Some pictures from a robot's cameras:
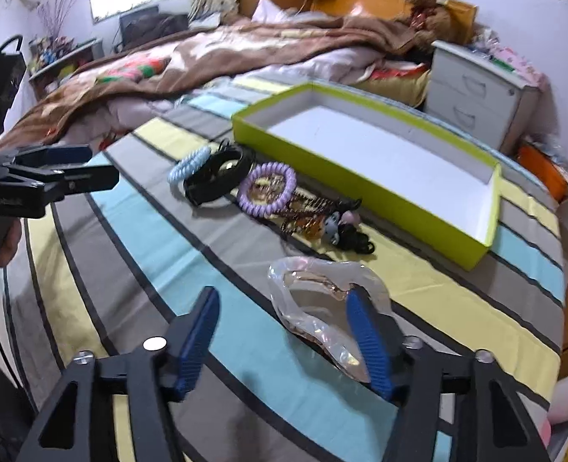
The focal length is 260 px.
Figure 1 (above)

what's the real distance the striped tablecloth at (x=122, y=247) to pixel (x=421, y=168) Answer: ~12.1 inches
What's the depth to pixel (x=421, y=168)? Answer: ~9.8 inches
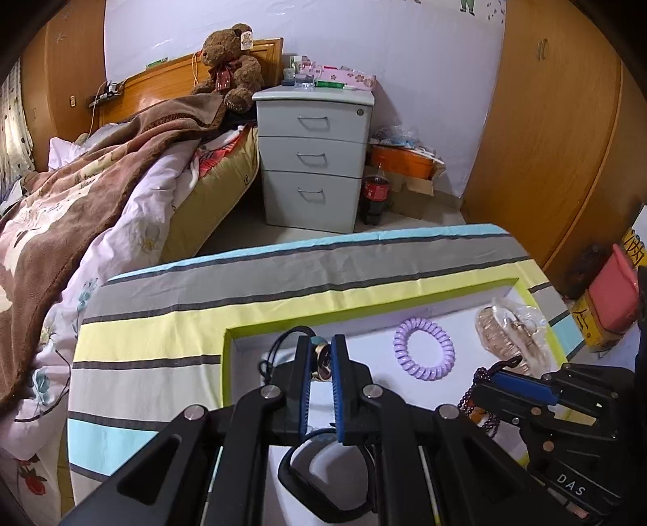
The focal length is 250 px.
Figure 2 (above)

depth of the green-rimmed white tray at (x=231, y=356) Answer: ~5.9 inches
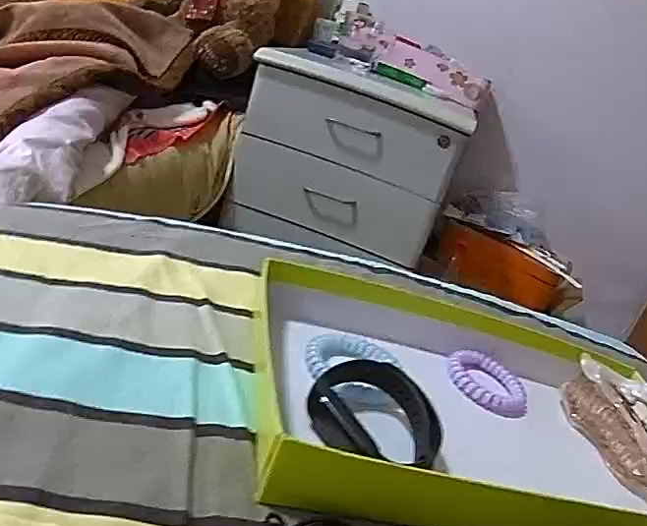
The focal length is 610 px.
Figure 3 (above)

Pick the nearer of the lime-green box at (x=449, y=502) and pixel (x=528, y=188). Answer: the lime-green box at (x=449, y=502)
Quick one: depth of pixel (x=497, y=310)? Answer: ~18.9 inches
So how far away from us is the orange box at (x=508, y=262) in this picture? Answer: ~52.0 inches
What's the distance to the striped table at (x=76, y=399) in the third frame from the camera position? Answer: ~9.2 inches
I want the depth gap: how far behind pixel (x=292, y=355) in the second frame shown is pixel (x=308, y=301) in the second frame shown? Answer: ~1.4 inches
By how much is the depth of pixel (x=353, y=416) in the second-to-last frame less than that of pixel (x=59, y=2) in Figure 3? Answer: 39.1 inches
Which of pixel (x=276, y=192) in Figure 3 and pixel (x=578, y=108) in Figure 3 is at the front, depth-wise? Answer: pixel (x=276, y=192) in Figure 3
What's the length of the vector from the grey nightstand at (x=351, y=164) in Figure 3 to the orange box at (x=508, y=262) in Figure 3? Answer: ~17.9 inches
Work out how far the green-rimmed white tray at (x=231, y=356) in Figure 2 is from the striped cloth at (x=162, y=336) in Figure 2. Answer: ~3.1 inches
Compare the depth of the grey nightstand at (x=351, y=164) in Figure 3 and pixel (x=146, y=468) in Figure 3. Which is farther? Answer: the grey nightstand at (x=351, y=164) in Figure 3
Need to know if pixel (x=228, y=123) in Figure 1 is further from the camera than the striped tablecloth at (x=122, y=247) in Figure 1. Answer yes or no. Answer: yes
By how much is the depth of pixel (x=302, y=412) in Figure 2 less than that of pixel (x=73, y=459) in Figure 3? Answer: 5.1 inches
